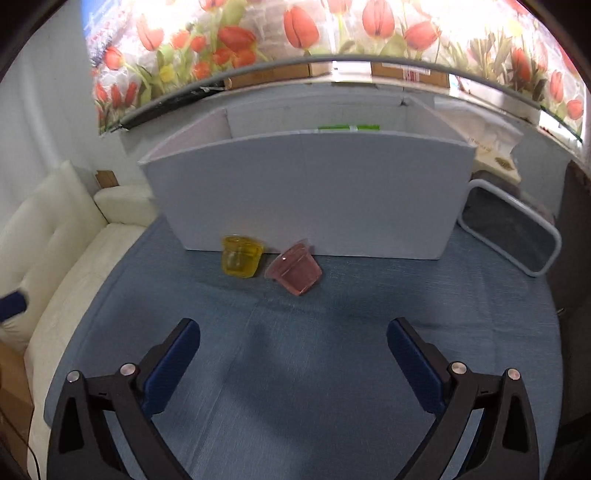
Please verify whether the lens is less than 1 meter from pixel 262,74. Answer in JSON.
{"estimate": true}
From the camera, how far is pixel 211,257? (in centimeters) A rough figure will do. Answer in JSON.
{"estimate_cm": 24}
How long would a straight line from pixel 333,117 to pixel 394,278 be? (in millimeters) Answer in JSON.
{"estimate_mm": 244}
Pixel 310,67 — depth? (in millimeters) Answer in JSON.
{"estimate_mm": 377}
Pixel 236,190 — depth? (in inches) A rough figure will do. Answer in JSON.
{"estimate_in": 7}
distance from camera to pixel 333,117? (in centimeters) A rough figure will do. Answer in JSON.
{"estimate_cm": 28}
